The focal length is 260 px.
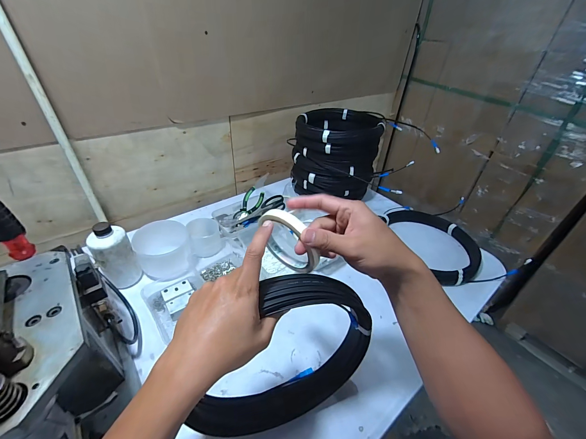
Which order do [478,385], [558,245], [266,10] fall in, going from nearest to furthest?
[478,385] < [266,10] < [558,245]

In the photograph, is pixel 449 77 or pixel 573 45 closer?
pixel 573 45

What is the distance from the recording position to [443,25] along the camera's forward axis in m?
1.109

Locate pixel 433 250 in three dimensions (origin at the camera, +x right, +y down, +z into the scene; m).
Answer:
(0.428, 0.093, 0.792)

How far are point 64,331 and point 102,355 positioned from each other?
4.95 inches

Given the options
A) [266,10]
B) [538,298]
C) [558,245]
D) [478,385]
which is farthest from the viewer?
[538,298]

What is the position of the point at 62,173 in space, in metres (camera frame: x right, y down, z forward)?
(-0.592, -0.119, 0.670)

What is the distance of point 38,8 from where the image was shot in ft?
1.673

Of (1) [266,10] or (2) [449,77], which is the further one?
(2) [449,77]

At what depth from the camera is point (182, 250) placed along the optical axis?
644mm

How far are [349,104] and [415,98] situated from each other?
0.370 m

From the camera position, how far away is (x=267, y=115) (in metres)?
1.004

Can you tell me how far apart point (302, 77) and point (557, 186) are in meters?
1.051

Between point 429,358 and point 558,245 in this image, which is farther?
point 558,245

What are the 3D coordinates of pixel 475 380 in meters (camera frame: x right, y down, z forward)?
(0.196, 0.173, 0.280)

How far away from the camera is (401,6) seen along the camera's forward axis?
1.137 metres

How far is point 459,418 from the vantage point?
29.0 centimetres

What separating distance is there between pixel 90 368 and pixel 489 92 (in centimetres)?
148.4

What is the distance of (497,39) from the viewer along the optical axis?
979 mm

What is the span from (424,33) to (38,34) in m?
1.369

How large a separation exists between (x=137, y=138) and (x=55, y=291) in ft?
1.785

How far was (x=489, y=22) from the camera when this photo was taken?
98.5 cm

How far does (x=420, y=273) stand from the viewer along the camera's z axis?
0.294 m
